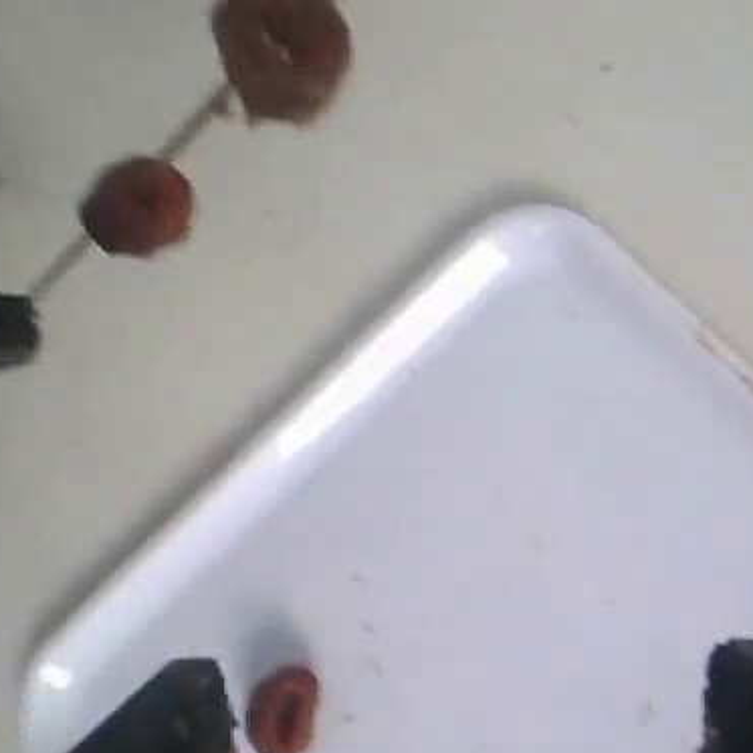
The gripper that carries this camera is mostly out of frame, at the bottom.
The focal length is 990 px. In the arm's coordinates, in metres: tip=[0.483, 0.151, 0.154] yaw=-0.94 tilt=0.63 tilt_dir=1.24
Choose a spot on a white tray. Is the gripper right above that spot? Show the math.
White tray: pixel (509, 519)
Where the gripper would land: (680, 651)
Offset right in the picture ≈ -0.051 m
Offset up in the picture ≈ 0.037 m
Picture right, in the arm's axes = (cos(yaw), sin(yaw)) = (cos(-0.94), sin(-0.94)) = (0.590, -0.808)
Picture up, in the arm's axes = (-sin(yaw), cos(yaw)) = (0.808, 0.590)
Move = offset right × picture right + offset up × picture up = -0.051 × (0.590, -0.808) + 0.037 × (0.808, 0.590) = (0.000, 0.063) m
New position = tip + move = (0.483, 0.151) + (0.000, 0.063) = (0.483, 0.214) m
Length of the move = √(0.000² + 0.063²) = 0.063 m
Lined up (within 0.02 m)? 0.063 ≥ 0.02, so no
